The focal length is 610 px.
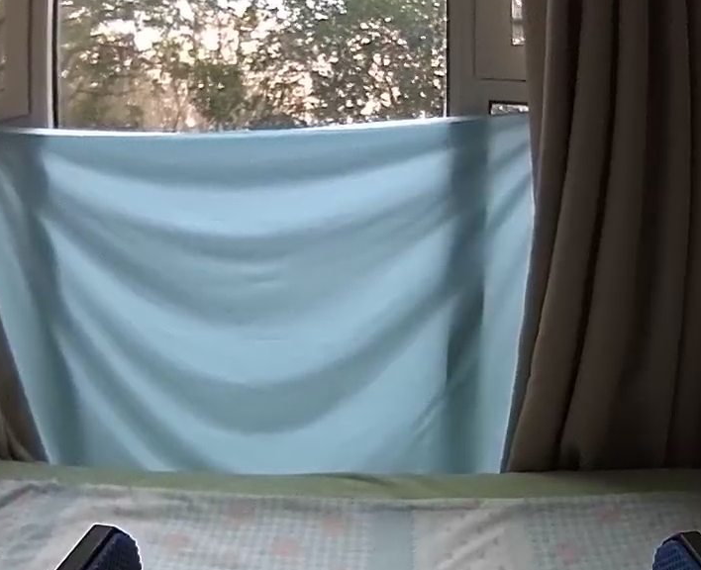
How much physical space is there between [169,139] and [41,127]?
0.332 metres

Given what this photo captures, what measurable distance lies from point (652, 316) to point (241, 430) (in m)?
0.883

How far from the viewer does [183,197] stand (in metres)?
1.213

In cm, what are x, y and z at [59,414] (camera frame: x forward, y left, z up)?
(134.3, 71.3, -29.3)

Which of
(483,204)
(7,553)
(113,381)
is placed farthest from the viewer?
(113,381)

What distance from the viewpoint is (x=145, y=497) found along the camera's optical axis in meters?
0.981

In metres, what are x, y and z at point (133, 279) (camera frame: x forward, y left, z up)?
(1.253, 0.466, 0.020)

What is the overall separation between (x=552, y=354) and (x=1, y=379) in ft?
3.885

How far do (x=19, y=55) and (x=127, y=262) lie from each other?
56.6 cm

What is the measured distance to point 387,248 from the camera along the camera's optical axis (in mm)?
1204

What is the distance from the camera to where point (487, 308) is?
1.217 metres

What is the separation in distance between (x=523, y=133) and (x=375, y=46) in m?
0.341

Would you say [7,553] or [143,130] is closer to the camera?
[7,553]

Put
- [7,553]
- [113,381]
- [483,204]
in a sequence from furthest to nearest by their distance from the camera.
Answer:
[113,381]
[483,204]
[7,553]

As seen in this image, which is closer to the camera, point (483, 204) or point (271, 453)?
point (483, 204)

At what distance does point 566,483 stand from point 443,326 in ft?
1.338

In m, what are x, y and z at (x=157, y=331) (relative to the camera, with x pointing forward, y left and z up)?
(1.272, 0.417, -0.092)

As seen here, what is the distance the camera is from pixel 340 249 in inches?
47.66

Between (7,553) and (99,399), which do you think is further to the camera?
(99,399)

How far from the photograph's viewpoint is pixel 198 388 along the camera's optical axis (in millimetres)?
1293

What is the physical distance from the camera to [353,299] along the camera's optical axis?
123.0 cm

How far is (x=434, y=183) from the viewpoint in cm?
117.0

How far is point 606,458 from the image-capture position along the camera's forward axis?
1.065m
